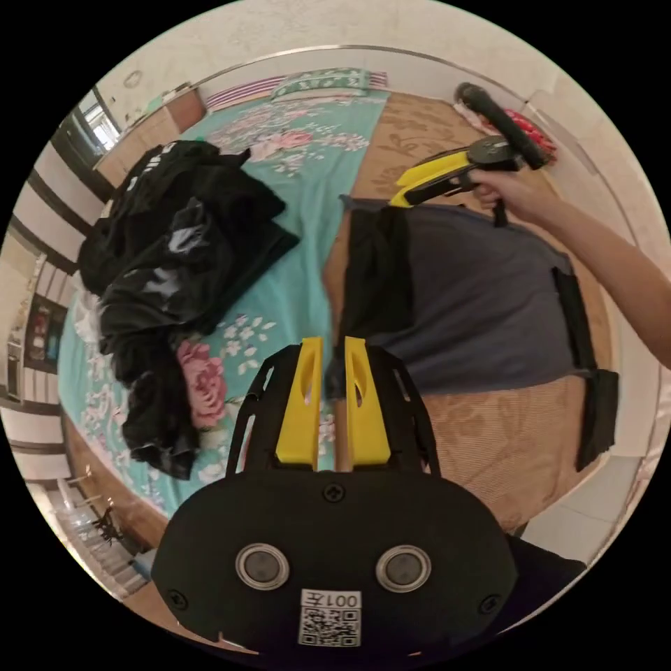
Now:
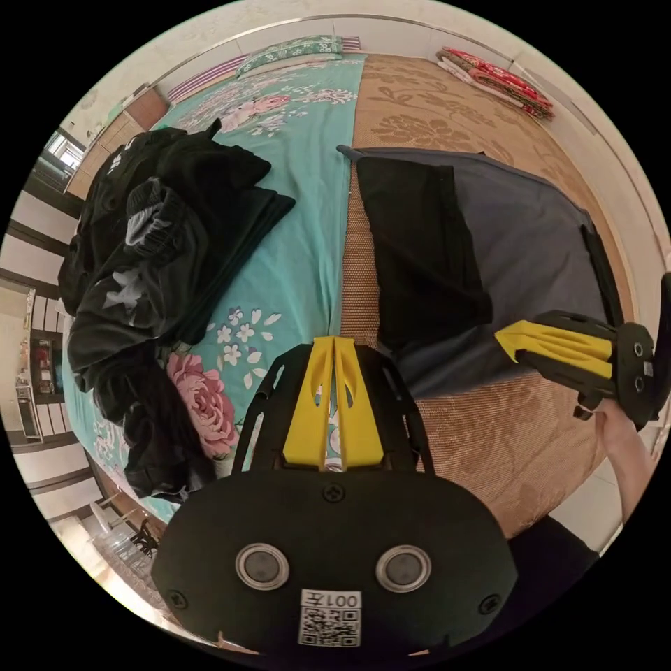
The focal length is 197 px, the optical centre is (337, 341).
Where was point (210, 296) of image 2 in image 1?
[225, 300]
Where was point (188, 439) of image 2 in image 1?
[184, 410]
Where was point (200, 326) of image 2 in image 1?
[213, 322]
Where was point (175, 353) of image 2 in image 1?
[187, 340]
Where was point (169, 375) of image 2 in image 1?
[178, 357]
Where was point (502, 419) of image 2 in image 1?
[444, 430]
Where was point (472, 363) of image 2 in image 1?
[417, 377]
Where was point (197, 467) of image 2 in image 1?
[185, 434]
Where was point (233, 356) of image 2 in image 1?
[234, 348]
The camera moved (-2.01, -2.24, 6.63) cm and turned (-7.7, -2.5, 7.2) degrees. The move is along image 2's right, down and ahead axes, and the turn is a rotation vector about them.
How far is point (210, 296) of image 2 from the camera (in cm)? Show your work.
Match in image 1: (225, 300)
Lens distortion: too large to triangulate
Depth by eye ≈ 17.8 cm
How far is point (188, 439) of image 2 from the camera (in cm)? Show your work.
Match in image 1: (184, 410)
Lens distortion: too large to triangulate
Depth by eye ≈ 17.5 cm
